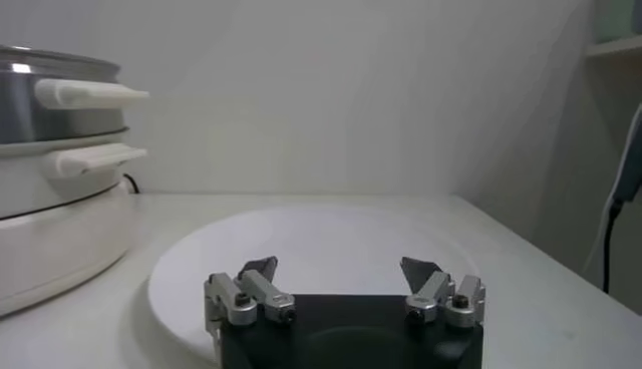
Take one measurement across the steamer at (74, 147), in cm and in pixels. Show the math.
Actual span ≈ 21.8 cm
Endpoints: (74, 56), (74, 285)
Span in pixels = 285 − 56 = 229 px
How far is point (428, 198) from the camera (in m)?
0.68
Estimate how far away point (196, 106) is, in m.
0.62
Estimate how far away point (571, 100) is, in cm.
65.6
